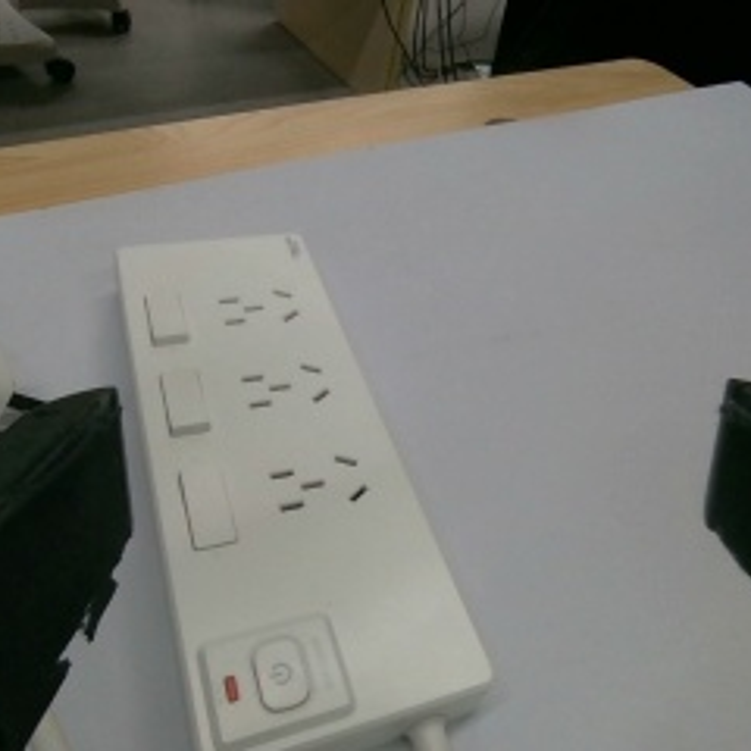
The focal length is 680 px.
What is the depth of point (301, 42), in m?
1.965
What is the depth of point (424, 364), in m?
0.311
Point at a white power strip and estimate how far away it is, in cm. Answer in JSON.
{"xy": [326, 633], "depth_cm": 19.5}
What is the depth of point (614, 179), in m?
0.453
